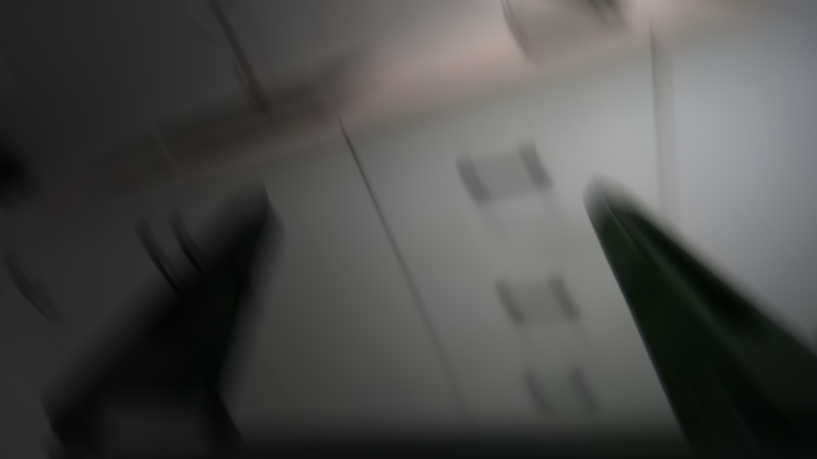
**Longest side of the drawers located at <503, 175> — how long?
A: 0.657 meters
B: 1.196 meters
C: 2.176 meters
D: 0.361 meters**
D

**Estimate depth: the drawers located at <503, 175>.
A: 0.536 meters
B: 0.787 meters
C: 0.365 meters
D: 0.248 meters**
A

